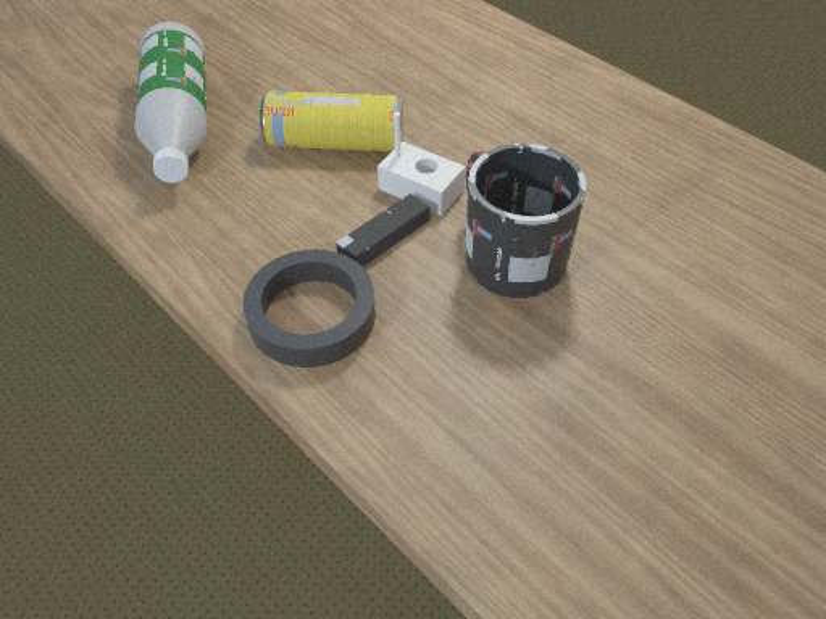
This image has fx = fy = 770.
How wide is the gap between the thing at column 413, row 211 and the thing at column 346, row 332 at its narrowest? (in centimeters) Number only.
0.7

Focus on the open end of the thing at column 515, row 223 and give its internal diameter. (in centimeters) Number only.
8.1

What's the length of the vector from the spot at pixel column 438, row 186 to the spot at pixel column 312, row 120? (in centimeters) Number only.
14.2

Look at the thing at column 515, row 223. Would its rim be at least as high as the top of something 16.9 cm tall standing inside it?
No.

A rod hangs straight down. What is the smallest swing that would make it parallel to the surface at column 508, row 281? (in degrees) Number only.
2

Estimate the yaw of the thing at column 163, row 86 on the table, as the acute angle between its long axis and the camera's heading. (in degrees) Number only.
10

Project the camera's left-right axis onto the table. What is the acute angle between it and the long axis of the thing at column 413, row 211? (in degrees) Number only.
44

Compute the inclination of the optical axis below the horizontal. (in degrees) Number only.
50

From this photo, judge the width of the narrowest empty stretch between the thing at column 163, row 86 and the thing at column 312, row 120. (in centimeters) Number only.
5.2

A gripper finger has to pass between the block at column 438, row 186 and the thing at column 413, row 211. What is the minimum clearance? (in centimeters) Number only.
0.6

